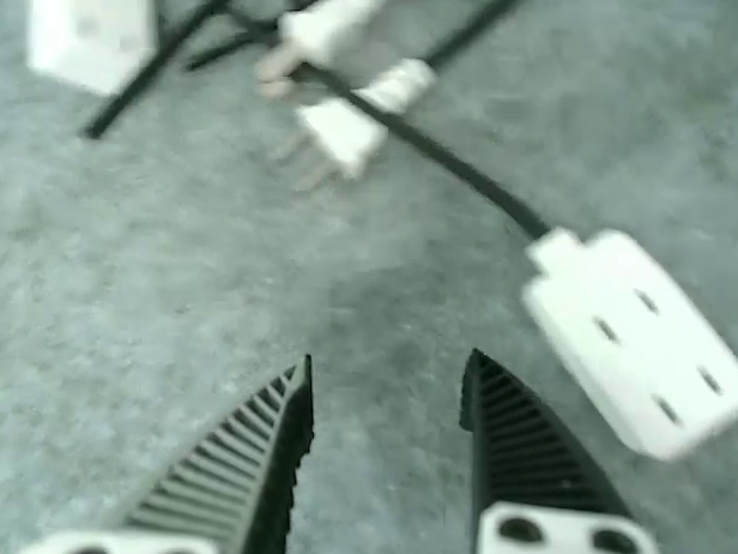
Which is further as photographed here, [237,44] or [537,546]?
[237,44]

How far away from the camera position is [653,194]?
127 mm

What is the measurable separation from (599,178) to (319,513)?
0.10m

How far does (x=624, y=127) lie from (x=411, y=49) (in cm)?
5.2

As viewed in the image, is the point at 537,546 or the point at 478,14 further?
the point at 478,14

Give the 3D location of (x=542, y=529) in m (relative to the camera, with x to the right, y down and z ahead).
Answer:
(0.020, 0.028, 0.062)

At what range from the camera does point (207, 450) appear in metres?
0.09

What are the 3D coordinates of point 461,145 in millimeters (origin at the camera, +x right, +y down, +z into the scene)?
(22, -30, 127)

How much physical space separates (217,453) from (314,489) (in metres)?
0.05

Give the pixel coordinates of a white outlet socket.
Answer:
[639, 338]

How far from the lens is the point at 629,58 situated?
126 millimetres

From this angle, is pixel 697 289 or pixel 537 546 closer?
pixel 537 546

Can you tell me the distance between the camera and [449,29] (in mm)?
125

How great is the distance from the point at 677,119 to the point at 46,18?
0.14 metres

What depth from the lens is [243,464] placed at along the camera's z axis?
8.2 centimetres

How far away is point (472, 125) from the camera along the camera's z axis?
127 millimetres

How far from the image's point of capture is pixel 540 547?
0.200 ft

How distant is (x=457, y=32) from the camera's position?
0.12 meters
